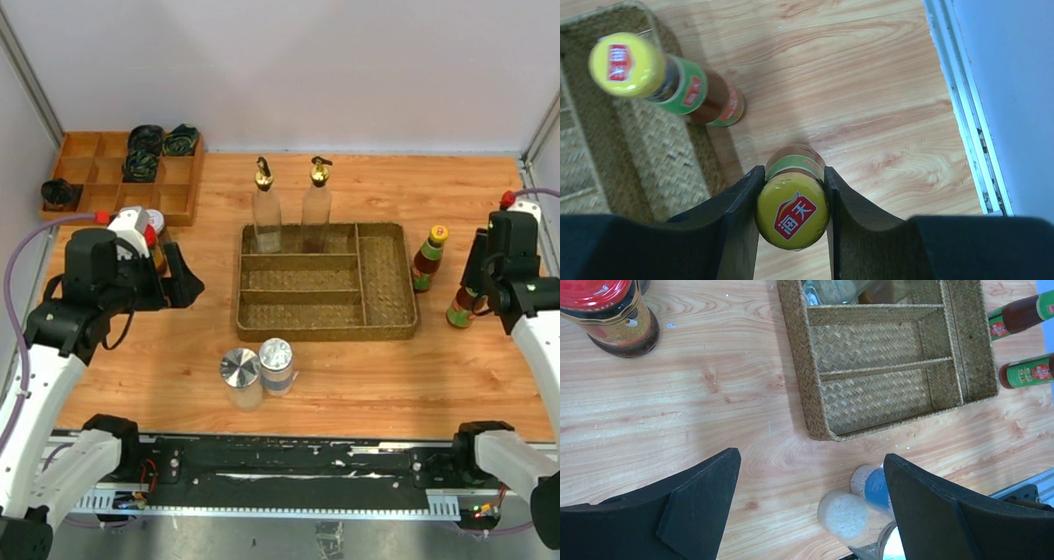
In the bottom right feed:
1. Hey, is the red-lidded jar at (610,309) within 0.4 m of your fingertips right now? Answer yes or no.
yes
